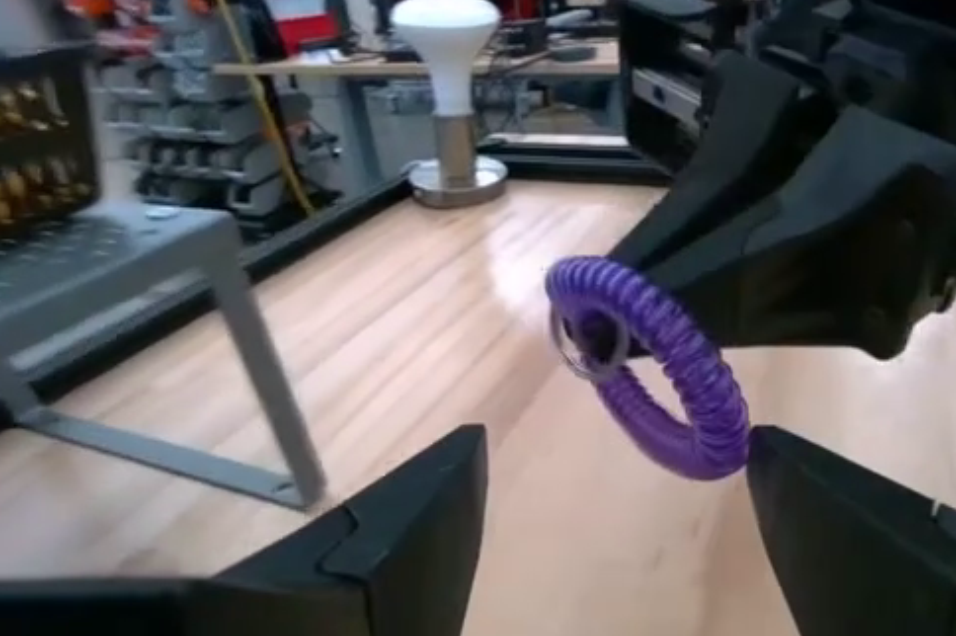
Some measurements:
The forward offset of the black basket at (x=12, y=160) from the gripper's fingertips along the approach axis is 11.1 cm.
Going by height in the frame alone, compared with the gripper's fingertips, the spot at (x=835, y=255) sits higher.
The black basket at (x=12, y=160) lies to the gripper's left.
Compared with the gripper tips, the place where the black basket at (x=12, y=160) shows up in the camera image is higher.
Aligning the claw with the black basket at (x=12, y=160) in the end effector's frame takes 18.5 cm left and 4.3 cm up.
